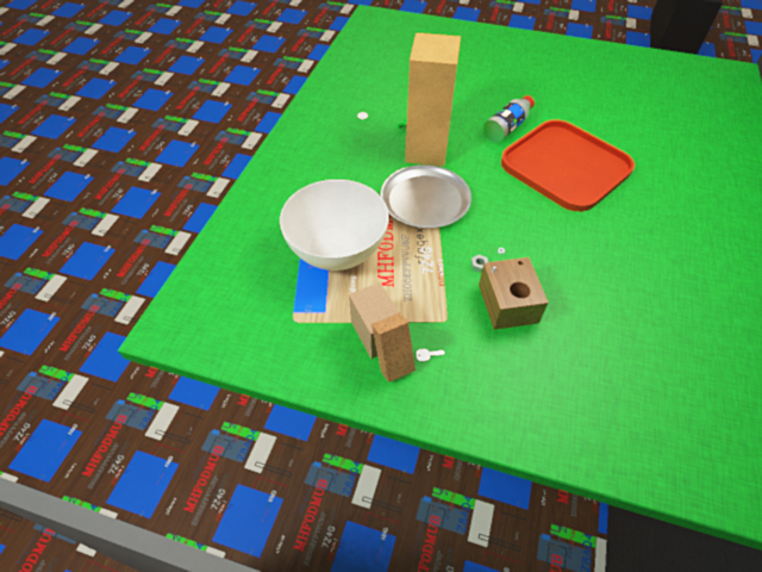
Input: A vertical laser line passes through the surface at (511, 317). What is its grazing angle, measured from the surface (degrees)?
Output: 0 degrees.
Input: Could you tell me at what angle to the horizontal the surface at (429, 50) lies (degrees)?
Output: 0 degrees.
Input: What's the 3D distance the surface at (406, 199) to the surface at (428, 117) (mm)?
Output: 155 millimetres.
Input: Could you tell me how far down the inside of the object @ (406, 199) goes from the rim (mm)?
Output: 12 millimetres.
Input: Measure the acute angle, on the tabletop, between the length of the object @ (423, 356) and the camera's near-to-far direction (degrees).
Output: 82 degrees.
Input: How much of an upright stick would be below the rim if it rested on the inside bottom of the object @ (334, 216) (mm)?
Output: 77 millimetres.
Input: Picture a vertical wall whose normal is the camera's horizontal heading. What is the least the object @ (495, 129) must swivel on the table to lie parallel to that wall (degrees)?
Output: 49 degrees.
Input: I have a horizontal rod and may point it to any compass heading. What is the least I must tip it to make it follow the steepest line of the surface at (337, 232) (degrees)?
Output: 2 degrees.
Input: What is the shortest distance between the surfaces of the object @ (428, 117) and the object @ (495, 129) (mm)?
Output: 73 millimetres.
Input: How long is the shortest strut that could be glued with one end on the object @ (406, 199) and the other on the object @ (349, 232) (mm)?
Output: 50 millimetres.
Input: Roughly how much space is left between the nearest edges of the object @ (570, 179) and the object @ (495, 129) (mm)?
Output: 22 millimetres.
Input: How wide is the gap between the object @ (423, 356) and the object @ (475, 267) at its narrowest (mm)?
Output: 171 millimetres.
